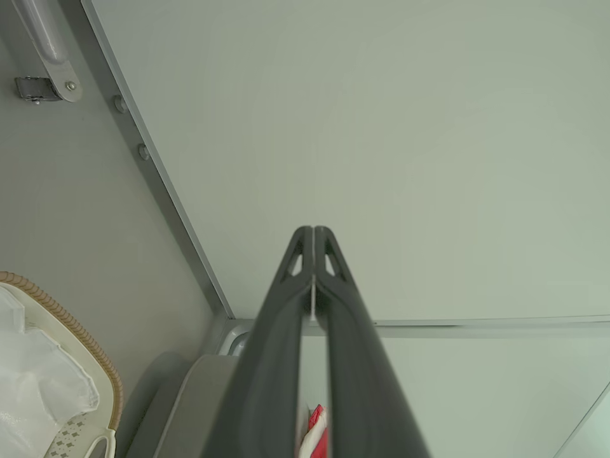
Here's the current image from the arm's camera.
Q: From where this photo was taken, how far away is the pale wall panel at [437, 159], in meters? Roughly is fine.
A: Its depth is about 0.56 m.
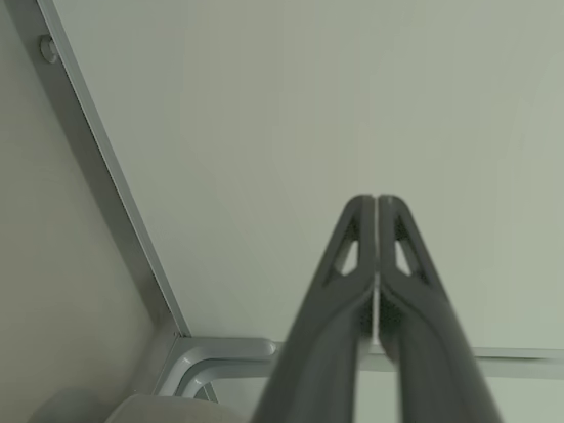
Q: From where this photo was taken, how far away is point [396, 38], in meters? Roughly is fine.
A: Its depth is about 0.54 m.
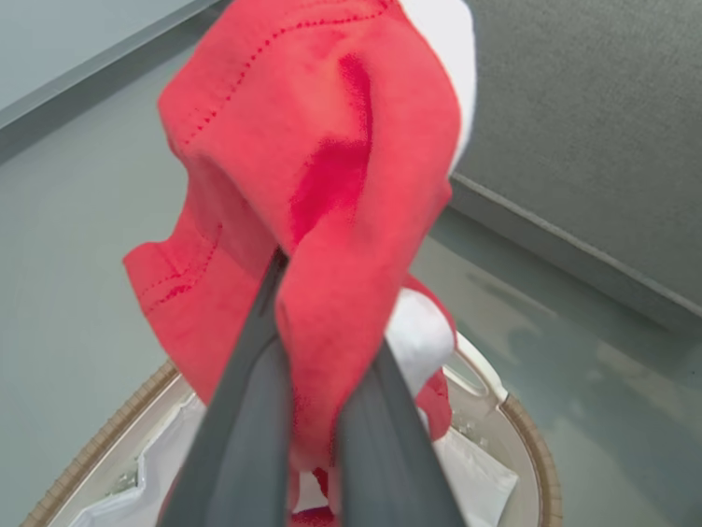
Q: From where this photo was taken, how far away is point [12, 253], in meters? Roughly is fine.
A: Its depth is about 0.44 m.
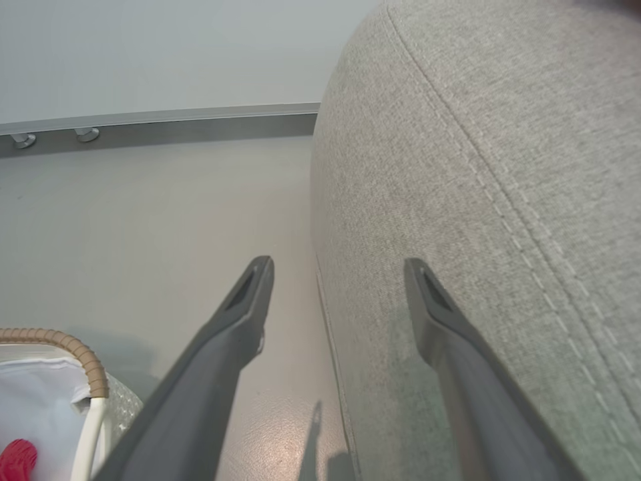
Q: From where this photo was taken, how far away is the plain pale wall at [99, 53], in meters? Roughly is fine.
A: Its depth is about 0.43 m.
